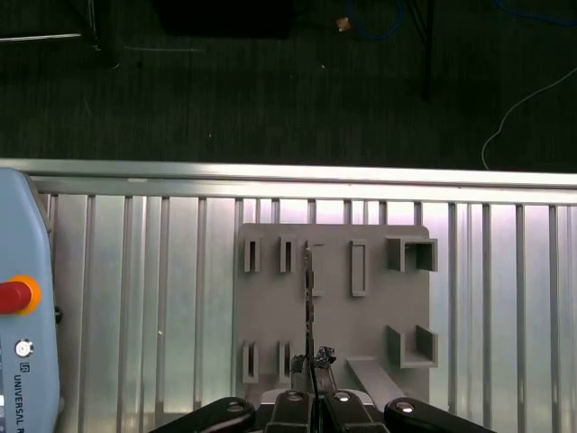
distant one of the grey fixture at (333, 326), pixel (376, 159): pixel (376, 159)
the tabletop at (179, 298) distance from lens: 38.0 centimetres
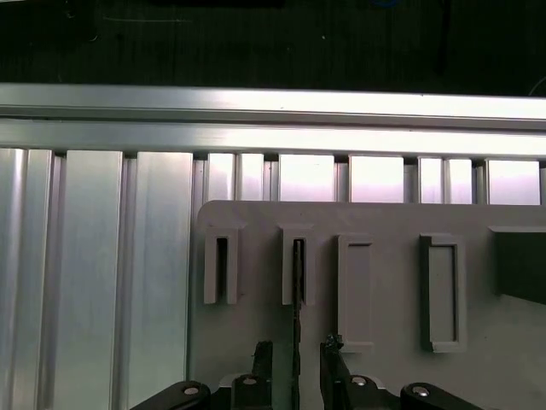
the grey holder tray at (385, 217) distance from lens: 18.1 centimetres
